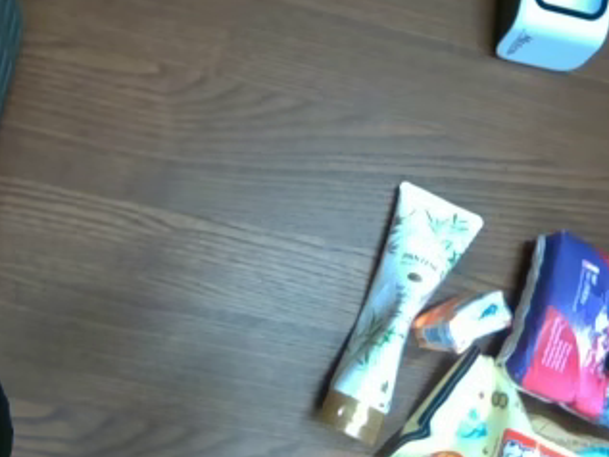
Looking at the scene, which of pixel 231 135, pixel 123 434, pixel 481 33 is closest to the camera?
pixel 123 434

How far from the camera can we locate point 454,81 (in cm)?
58.0

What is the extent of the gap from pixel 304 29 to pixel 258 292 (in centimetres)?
24.1

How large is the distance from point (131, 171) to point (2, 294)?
134mm

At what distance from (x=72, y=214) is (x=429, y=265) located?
0.29 metres

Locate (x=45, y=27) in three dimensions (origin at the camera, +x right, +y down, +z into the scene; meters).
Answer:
(-0.217, -0.168, 0.519)

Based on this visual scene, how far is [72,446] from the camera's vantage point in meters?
0.48

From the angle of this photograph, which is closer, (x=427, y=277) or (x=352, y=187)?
(x=427, y=277)

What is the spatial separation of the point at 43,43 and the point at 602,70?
1.734 feet

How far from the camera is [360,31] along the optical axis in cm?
57.0

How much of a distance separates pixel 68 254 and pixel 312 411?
9.04 inches

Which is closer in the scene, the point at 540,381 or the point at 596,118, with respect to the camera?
the point at 540,381

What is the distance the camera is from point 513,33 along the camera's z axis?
548mm

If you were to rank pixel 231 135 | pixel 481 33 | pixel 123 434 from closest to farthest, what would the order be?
pixel 123 434
pixel 231 135
pixel 481 33

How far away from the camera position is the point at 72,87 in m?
0.52

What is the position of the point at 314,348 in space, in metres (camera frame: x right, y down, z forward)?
(0.008, 0.098, 0.518)

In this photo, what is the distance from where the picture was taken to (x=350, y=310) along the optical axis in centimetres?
52.8

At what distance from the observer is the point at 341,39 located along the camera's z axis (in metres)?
0.57

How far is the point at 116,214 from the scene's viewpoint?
506 millimetres

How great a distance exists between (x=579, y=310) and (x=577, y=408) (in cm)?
7.7

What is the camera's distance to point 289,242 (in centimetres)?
52.8

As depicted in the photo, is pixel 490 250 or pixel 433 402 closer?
pixel 433 402

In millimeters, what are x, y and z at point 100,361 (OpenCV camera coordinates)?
(-155, 101, 488)
